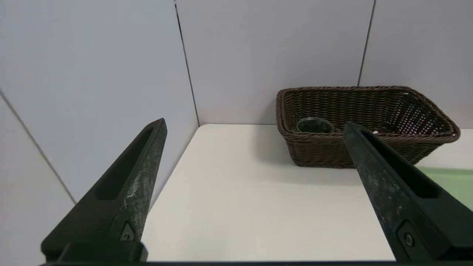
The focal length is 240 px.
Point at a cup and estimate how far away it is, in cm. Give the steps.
Pixel: (314, 126)
Opposite edges: (296, 125), (332, 125)
Size in the image = 332 - 296 = 36 px
Real size ≈ 7.6 cm
Distance from the camera = focal length * real size / size in the image = 240 * 7.6 / 36 = 50.7 cm
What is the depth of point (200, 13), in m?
0.519
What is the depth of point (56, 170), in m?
0.253
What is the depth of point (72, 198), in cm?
27.5
